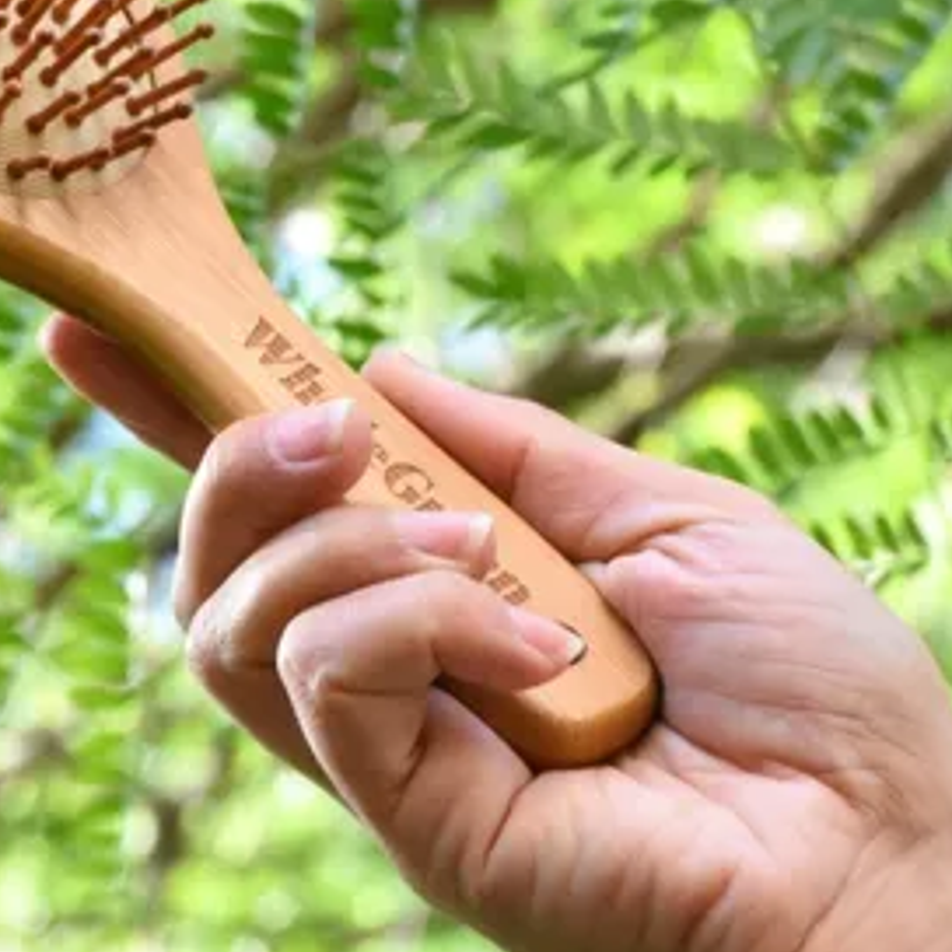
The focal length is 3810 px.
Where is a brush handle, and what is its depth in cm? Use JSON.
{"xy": [414, 474], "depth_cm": 59.8}
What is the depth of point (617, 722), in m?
0.588
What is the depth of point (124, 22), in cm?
60.6
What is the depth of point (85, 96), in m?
0.598
